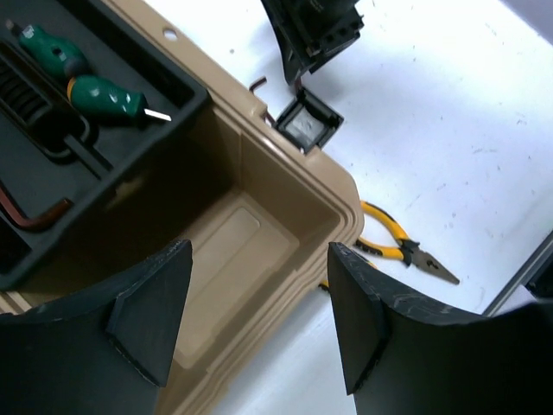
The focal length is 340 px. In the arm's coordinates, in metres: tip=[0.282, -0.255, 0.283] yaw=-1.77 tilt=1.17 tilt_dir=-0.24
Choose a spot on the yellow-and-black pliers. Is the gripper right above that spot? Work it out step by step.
Yellow-and-black pliers: at (408, 252)
Spot straight below the gripper: (245, 286)
Offset right in the image ~ 0.200 m
Offset up in the image ~ 0.041 m
Image right, in the arm's axes = (cos(yaw), sin(yaw)) = (cos(-1.77), sin(-1.77)) = (-0.198, -0.980)
Image up, in the arm's axes = (-sin(yaw), cos(yaw)) = (0.980, -0.198)
Move = offset right * image right + offset up * image up = 0.200 * (-0.198, -0.980) + 0.041 * (0.980, -0.198) = (0.001, -0.204) m
Target = tip + move = (0.282, -0.255) + (0.001, -0.204) = (0.283, -0.459) m
Length of the move = sqrt(0.001**2 + (-0.204)**2) = 0.204 m
Lined up (within 0.02 m)? 0.204 >= 0.02, so no
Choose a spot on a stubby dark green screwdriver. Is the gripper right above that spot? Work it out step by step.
Stubby dark green screwdriver: at (95, 95)
Spot straight below the gripper: (245, 286)
Offset right in the image ~ -0.130 m
Offset up in the image ~ 0.141 m
Image right, in the arm's axes = (cos(yaw), sin(yaw)) = (cos(-1.77), sin(-1.77)) = (-0.198, -0.980)
Image up, in the arm's axes = (-sin(yaw), cos(yaw)) = (0.980, -0.198)
Move = offset right * image right + offset up * image up = -0.130 * (-0.198, -0.980) + 0.141 * (0.980, -0.198) = (0.164, 0.099) m
Target = tip + move = (0.282, -0.255) + (0.164, 0.099) = (0.446, -0.156) m
Length of the move = sqrt(0.164**2 + 0.099**2) = 0.192 m
Lined up (within 0.02 m)? 0.192 >= 0.02, so no
